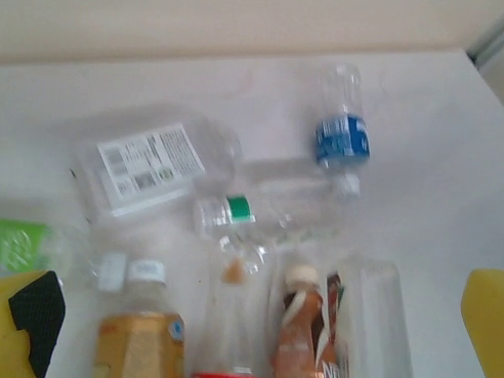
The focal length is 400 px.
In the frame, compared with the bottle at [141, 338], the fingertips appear higher.
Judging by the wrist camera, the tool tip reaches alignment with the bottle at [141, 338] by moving down.
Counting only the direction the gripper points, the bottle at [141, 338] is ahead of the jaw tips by 12 cm.
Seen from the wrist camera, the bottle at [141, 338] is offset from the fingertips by 8 cm to the left.
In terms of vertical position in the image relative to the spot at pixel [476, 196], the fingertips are further down.
